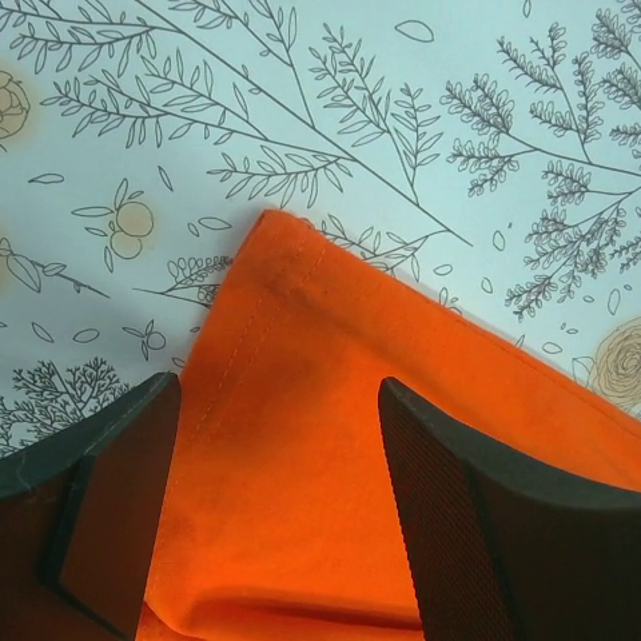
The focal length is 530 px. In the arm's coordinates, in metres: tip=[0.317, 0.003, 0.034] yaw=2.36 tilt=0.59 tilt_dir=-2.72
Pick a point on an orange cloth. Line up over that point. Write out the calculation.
Orange cloth: at (279, 544)
Going straight down, the gripper lands at: (262, 364)
Gap right in the image ≈ 0.007 m
Gap up in the image ≈ -0.075 m
Image right, in the arm's axes = (cos(yaw), sin(yaw)) = (cos(2.36), sin(2.36)) = (-0.710, 0.704)
Image up, in the arm's axes = (-sin(yaw), cos(yaw)) = (-0.704, -0.710)
Move = gap right × image right + gap up × image up = 0.007 × (-0.710, 0.704) + (-0.075) × (-0.704, -0.710) = (0.048, 0.058) m
Target = tip + move = (0.317, 0.003) + (0.048, 0.058) = (0.365, 0.061) m
Distance to move = √(0.048² + 0.058²) = 0.075 m
Already lined up (within 0.02 m)? 0.075 ≥ 0.02, so no
